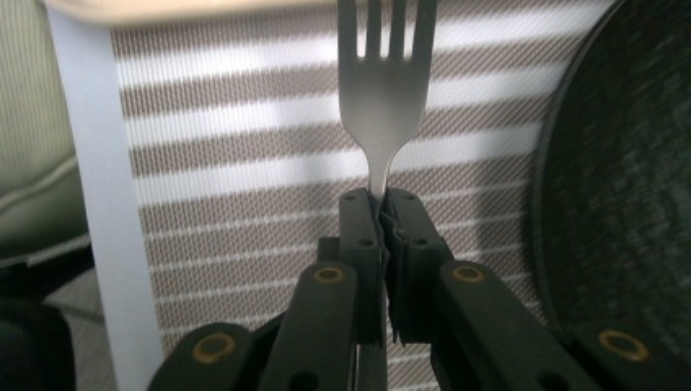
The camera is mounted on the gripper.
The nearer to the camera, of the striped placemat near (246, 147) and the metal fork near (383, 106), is the metal fork.
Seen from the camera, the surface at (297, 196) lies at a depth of 13.9 centimeters.
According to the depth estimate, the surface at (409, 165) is 14.1 centimeters from the camera.
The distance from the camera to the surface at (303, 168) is 13.9 centimeters.
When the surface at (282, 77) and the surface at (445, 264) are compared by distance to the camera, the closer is the surface at (445, 264).
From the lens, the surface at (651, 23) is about 12.5 centimeters away.
